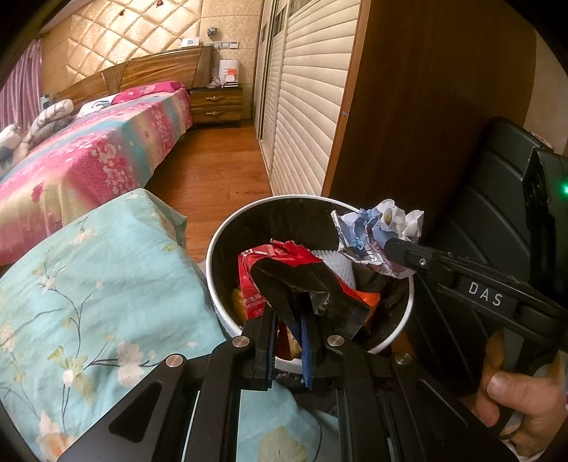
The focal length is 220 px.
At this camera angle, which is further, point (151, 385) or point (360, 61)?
point (360, 61)

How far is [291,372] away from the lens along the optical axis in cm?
13.5

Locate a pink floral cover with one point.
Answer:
(89,156)

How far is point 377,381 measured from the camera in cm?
6.2

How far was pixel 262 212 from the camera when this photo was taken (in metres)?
0.254

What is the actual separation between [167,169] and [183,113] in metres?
0.621

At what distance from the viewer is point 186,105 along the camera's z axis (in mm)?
1536

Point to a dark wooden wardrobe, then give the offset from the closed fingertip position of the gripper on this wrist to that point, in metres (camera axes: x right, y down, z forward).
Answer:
[426, 107], offset (0.265, -0.292, 0.163)

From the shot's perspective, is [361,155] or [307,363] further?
[361,155]

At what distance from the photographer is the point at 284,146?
89.9 cm

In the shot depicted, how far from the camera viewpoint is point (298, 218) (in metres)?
0.277

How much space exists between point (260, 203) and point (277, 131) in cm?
94.4

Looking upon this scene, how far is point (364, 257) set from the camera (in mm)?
160

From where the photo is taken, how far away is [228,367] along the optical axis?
0.063m

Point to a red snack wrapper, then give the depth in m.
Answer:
(302,281), 0.096 m

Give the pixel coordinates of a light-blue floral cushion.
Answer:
(89, 291)

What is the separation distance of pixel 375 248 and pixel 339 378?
0.111 metres

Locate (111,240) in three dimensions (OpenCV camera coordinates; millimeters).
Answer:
(-220, -4, 214)

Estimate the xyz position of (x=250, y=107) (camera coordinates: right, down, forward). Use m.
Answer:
(-0.384, -1.479, 2.047)

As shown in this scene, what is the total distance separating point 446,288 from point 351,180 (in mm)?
311

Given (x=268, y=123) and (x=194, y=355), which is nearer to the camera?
(x=194, y=355)
